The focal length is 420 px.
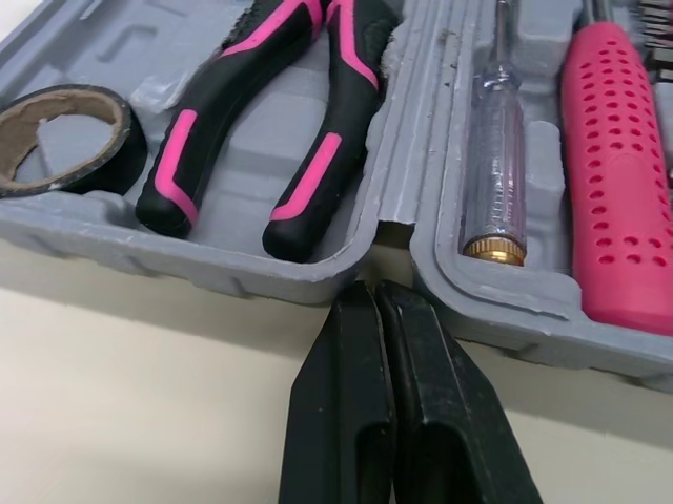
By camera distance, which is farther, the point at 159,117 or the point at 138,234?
the point at 159,117

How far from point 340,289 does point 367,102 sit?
0.175ft

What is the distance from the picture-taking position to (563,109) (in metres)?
0.119

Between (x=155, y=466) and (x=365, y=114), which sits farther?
(x=365, y=114)

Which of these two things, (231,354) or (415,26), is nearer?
(231,354)

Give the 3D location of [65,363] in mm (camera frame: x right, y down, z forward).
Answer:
(-62, 25, 93)

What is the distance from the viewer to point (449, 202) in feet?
0.298

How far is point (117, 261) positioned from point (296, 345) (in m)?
0.047

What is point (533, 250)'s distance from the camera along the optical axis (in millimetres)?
104

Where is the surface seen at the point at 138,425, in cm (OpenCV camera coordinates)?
(-4.3, 3.7, 8.7)

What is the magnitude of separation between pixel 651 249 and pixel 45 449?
5.24 inches

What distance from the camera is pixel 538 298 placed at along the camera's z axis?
81mm

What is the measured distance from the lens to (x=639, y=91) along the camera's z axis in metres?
0.110

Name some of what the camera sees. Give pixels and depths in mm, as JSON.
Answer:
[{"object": "pliers", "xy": [223, 103], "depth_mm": 112}, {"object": "tool case", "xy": [209, 252], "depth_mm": 85}]

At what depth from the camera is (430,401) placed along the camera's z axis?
0.191ft

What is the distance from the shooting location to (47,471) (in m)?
0.083

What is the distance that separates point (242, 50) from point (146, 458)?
107mm

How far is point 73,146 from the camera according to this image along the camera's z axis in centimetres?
11.2
